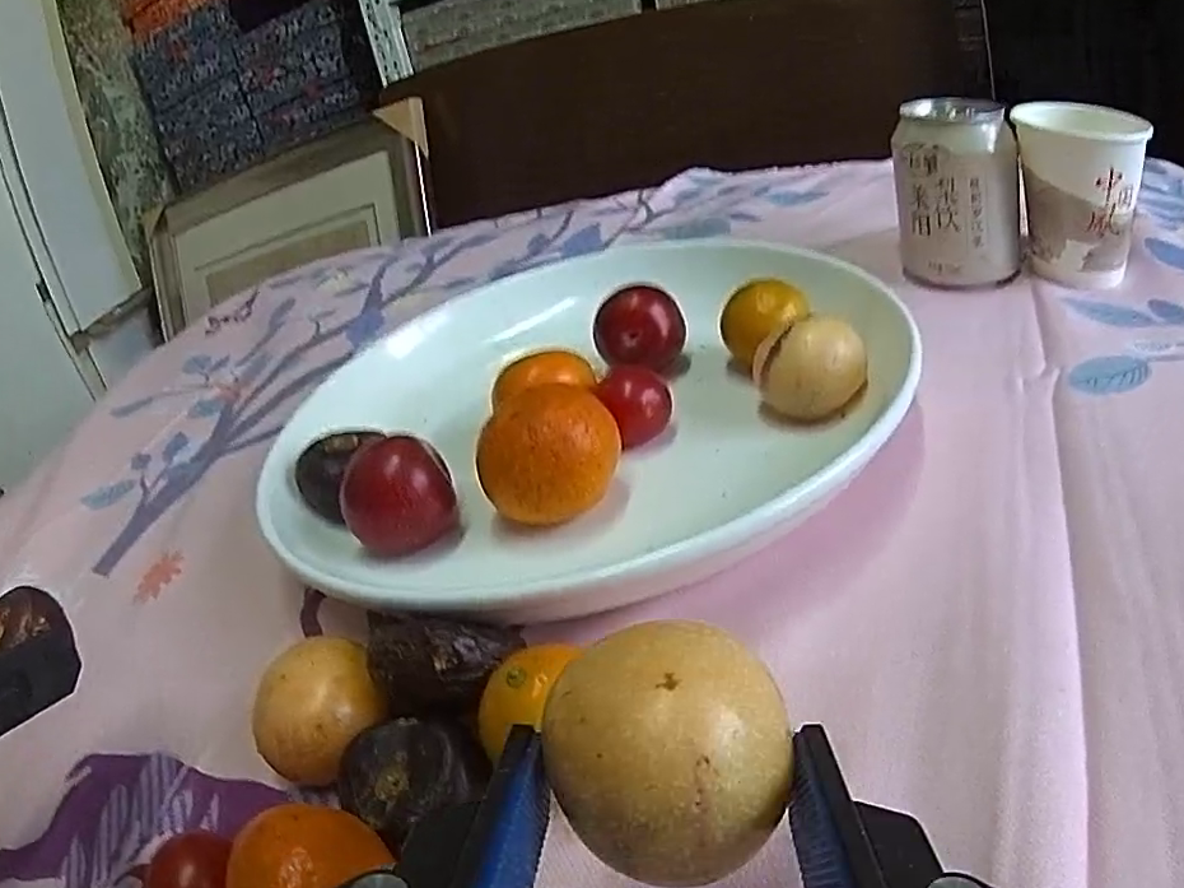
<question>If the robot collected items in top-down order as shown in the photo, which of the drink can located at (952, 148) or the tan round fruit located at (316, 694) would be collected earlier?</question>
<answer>The drink can.</answer>
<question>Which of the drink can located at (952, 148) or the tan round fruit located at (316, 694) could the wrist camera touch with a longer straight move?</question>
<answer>The drink can.</answer>
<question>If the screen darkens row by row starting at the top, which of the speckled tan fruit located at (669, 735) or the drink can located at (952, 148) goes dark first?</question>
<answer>The drink can.</answer>
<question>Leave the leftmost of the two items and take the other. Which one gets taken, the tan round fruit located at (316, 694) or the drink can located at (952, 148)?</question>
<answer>The drink can.</answer>
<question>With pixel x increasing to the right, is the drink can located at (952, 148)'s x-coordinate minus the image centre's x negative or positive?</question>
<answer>Positive.</answer>
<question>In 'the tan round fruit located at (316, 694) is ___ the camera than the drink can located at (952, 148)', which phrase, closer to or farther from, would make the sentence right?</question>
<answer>Closer to.</answer>
